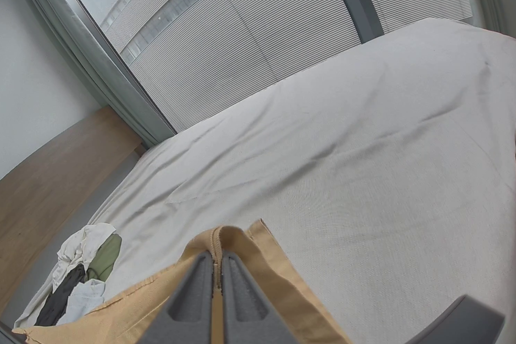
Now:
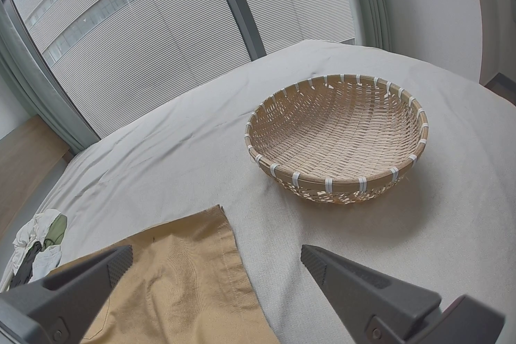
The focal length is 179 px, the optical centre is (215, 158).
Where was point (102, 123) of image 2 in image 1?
[180, 116]
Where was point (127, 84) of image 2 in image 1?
[208, 71]
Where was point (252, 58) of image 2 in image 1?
[364, 38]
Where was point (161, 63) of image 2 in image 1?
[249, 45]
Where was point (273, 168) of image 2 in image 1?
out of view
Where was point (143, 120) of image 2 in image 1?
[229, 114]
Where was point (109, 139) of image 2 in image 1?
[186, 135]
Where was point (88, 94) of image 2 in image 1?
[163, 83]
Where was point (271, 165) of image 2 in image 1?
out of view
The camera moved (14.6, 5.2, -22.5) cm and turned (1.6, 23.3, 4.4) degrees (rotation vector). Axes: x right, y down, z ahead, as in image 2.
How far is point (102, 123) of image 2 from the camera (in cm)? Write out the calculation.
In image 1: (180, 116)
Lens distortion: too large to triangulate
Depth by eye: about 129.3 cm
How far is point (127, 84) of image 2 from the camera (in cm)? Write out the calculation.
In image 1: (208, 71)
Lens distortion: too large to triangulate
Depth by eye: about 116.6 cm
